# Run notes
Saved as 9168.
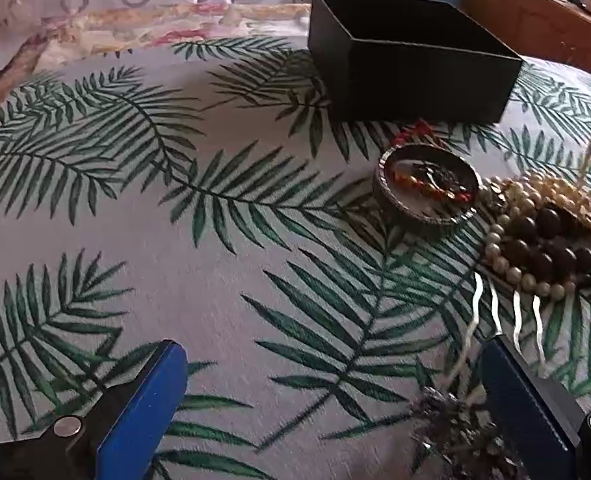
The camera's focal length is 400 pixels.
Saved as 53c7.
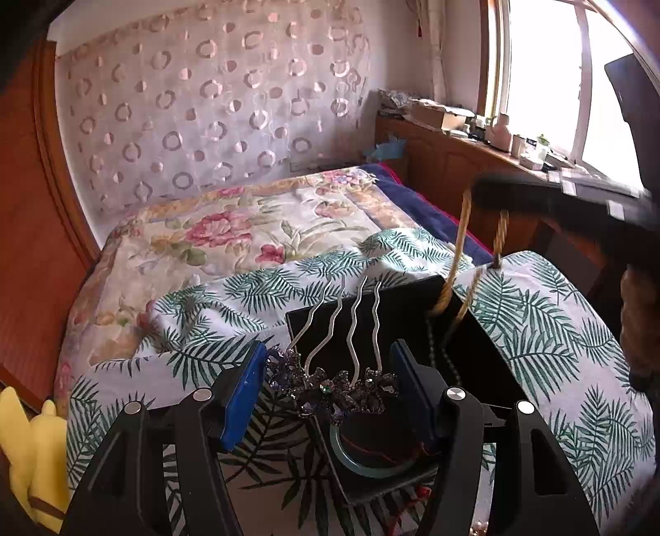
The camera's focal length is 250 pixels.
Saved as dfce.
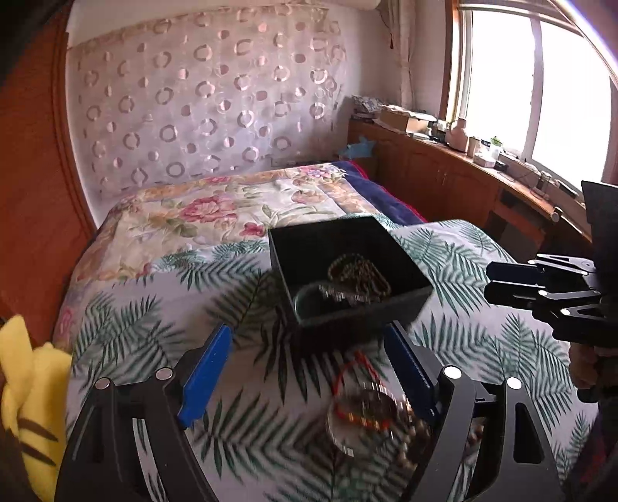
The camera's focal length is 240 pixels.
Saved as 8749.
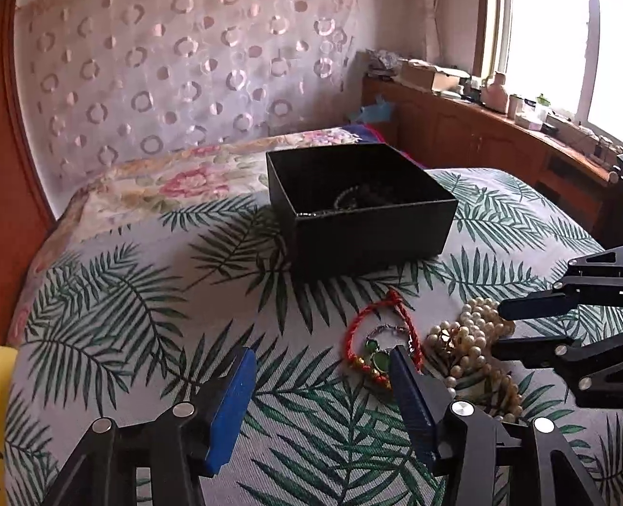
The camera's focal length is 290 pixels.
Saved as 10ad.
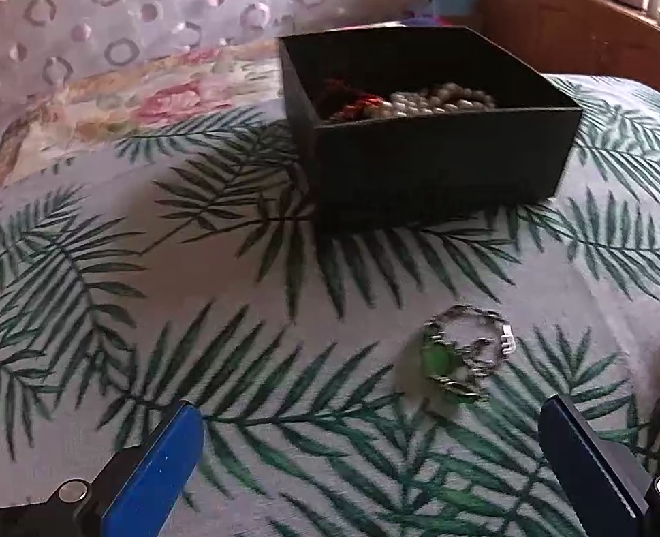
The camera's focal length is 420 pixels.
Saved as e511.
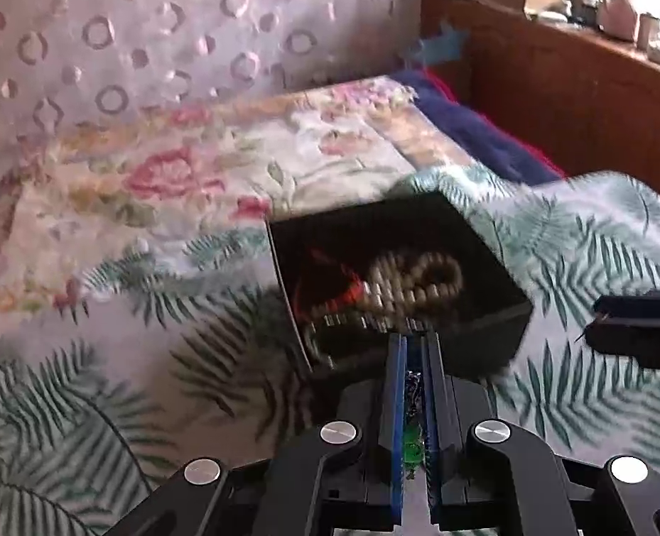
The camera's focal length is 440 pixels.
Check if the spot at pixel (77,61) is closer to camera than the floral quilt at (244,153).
No

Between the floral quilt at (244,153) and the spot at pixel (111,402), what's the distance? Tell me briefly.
About 921 millimeters.

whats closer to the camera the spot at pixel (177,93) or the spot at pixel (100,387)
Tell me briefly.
the spot at pixel (100,387)

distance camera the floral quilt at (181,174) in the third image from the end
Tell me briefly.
Roughly 1066 millimeters.

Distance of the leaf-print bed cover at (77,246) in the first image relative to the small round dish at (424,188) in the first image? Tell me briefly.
roughly 175 millimeters

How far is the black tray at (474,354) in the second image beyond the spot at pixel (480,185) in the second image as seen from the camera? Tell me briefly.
Close to 63 millimeters.

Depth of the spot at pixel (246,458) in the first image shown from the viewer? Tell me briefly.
Estimated at 116 millimeters.

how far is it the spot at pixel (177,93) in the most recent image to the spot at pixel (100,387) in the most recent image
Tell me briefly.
1888 millimeters

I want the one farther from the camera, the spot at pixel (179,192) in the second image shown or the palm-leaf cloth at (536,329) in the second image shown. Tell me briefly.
My answer is the spot at pixel (179,192) in the second image shown.

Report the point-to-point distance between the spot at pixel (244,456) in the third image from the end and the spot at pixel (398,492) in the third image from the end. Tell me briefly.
That's roughly 80 millimeters.

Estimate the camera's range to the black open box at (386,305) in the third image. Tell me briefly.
About 177 millimeters from the camera.

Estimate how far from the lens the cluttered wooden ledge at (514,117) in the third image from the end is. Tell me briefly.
Roughly 1109 millimeters.

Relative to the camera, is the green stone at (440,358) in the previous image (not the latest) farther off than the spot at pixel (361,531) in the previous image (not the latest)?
Yes

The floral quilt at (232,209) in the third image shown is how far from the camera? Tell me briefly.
Roughly 966 millimeters.

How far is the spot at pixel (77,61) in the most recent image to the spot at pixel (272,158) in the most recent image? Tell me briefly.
Straight line: 1277 millimeters.

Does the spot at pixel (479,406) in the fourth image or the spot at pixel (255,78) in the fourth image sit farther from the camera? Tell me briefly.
The spot at pixel (255,78) in the fourth image sits farther back.

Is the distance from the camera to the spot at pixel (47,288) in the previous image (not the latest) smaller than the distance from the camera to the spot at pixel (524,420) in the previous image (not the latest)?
No

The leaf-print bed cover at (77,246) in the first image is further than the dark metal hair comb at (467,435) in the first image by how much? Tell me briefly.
About 48 millimeters.

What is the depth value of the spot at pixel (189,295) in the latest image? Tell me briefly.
Roughly 323 millimeters.

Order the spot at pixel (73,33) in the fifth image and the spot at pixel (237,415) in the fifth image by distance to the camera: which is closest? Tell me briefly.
The spot at pixel (237,415) in the fifth image is nearer.

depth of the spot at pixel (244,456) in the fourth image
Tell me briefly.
Maybe 119 millimeters.

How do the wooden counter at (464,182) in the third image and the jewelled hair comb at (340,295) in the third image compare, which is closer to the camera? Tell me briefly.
The closer one is the jewelled hair comb.

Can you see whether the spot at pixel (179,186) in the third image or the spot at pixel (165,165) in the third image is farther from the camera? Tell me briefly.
The farther one is the spot at pixel (165,165) in the third image.

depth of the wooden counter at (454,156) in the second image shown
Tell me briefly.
Close to 1277 millimeters.

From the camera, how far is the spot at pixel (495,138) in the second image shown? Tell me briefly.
Close to 1122 millimeters.

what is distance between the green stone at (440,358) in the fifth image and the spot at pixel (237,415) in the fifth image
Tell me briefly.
Roughly 72 millimeters.

